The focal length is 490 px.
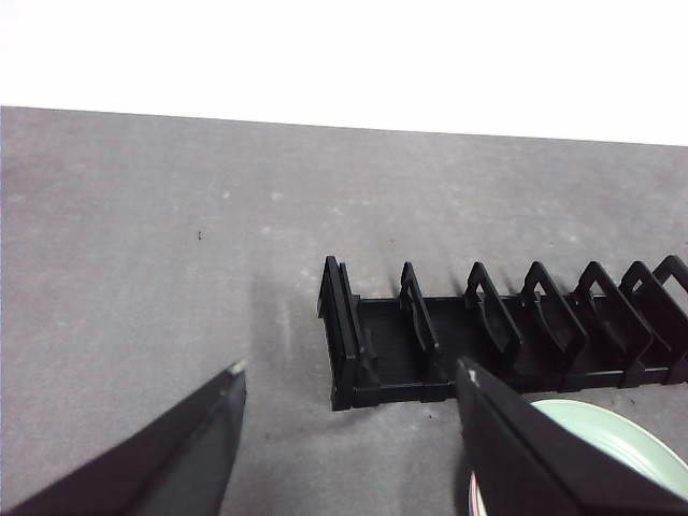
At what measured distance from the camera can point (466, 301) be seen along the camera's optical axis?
52.9 centimetres

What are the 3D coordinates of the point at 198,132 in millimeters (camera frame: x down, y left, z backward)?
(-187, 228, -727)

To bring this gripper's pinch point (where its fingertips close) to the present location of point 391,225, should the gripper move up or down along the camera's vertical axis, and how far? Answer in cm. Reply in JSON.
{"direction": "up", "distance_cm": 7.3}

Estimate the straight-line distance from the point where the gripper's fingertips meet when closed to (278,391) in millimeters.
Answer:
332

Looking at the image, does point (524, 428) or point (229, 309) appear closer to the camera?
point (524, 428)

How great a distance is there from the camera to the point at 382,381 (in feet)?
1.459

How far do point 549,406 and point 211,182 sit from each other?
479mm

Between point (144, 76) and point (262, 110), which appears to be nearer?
point (144, 76)

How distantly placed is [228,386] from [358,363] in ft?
0.971

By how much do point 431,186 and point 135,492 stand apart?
677 millimetres

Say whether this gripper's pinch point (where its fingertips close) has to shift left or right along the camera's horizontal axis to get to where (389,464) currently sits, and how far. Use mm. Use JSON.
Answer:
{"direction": "right", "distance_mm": 30}

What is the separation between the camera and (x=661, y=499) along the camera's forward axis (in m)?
0.067

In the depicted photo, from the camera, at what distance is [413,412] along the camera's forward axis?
442 millimetres

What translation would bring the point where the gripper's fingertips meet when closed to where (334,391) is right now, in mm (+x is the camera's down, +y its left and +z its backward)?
(85, 16, -296)

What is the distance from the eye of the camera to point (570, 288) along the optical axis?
60.0cm

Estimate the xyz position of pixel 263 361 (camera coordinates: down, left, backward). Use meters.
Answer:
(0.097, 0.083, -0.457)

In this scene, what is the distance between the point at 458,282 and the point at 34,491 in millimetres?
444

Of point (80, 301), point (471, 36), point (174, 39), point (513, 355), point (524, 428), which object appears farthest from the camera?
point (471, 36)

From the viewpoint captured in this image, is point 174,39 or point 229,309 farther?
point 174,39

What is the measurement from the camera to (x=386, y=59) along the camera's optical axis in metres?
0.738

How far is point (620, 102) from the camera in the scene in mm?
851

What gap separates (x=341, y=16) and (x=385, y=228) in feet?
1.018

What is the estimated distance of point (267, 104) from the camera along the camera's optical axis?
29.90 inches

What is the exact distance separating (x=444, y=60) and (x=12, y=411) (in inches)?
27.39

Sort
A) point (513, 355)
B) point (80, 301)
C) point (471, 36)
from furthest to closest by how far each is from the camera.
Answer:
point (471, 36) → point (80, 301) → point (513, 355)

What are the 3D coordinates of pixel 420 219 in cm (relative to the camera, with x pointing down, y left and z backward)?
(-5.2, -9.3, -65.7)

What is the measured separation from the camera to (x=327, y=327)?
1.585 feet
